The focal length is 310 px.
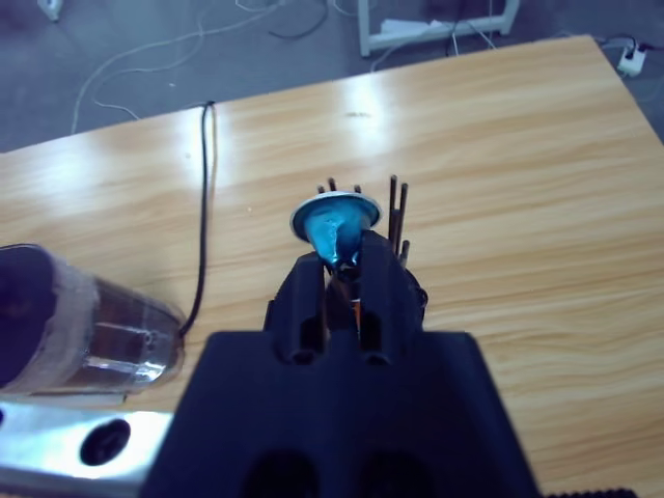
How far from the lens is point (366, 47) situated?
1.525 metres

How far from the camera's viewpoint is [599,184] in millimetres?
363

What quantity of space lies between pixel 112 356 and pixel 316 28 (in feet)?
6.475

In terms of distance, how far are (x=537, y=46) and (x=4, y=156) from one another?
34.49 inches

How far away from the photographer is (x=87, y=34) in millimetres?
1937

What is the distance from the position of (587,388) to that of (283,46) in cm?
195.4

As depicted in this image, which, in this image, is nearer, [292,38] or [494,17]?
[494,17]

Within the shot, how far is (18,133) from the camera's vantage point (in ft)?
5.454

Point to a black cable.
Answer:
[203,206]

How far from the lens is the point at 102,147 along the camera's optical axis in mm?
477

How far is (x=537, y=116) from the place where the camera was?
40.5 cm

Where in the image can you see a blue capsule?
(334,219)

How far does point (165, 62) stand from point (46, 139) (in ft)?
2.514

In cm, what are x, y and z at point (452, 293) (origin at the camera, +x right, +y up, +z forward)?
(12.4, -3.3, 33.8)

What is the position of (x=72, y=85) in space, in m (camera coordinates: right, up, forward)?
(-1.573, 1.041, 1.752)

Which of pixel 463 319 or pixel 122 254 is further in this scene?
pixel 122 254

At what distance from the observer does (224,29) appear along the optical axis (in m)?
1.767

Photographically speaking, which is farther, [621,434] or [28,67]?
[28,67]

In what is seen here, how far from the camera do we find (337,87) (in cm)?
46.4
